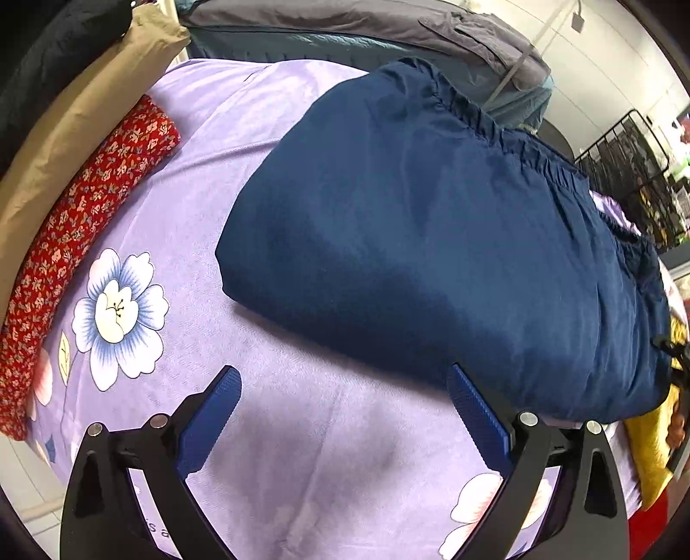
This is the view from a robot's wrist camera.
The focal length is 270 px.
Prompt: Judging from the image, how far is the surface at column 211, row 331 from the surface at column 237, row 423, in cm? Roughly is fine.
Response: 8 cm

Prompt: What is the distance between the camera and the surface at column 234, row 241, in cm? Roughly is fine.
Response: 15 cm

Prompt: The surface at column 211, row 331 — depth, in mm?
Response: 193 mm

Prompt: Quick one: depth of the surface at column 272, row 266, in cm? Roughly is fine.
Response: 15 cm

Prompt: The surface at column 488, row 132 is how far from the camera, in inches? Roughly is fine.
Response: 8 in

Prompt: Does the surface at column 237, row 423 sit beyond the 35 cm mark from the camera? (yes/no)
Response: no

